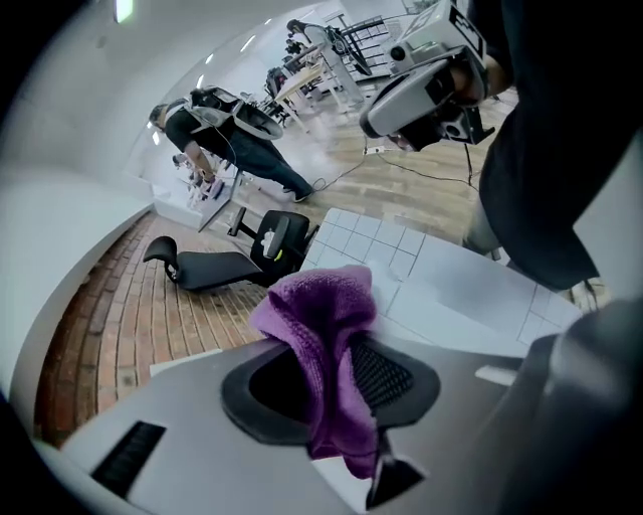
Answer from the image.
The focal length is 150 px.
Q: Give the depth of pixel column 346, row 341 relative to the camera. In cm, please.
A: 9.8 centimetres
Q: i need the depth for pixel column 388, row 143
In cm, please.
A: 127.9 centimetres
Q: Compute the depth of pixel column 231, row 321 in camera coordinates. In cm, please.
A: 63.2 centimetres
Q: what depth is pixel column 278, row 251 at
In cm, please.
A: 80.9 centimetres
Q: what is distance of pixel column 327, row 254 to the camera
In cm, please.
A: 45.8 centimetres
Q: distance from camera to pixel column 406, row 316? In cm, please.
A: 9.8 centimetres
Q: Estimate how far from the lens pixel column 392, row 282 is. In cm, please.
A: 11.1 centimetres
